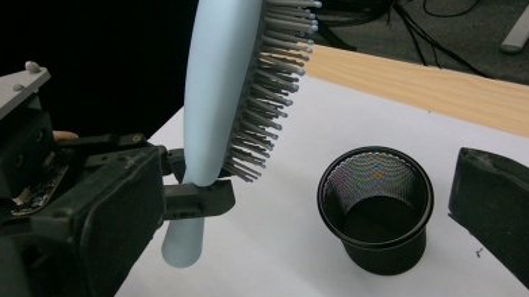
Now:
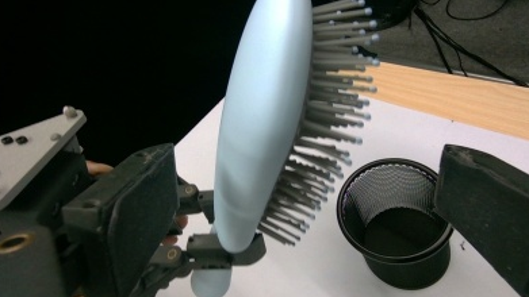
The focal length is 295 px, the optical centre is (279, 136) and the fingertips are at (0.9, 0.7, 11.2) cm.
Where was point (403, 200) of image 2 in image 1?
[383, 187]
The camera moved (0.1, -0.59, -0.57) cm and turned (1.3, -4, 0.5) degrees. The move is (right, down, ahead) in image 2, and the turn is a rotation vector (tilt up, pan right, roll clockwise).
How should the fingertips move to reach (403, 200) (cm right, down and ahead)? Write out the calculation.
Match in image 1: (383, 187)
Lens distortion: small
Without the rotation = (383, 187) rotated by (-1.3, 4, -0.5) degrees = (408, 194)
Disparity in y = 194 - 200 = -6 px, too small to triangulate
Estimated depth ≈ 30.9 cm
Right of the camera = (x - centre x) * depth / focal length = (403 - 279) * 30.9 / 295 = 13.0 cm
Down from the camera = (y - centre y) * depth / focal length = (200 - 136) * 30.9 / 295 = 6.7 cm
Offset = (right, down, depth) - fingertips = (13.0, 6.7, 30.9) - (0.9, 0.7, 11.2) = (12.1, 6.0, 19.7) cm
Between the fingers? no
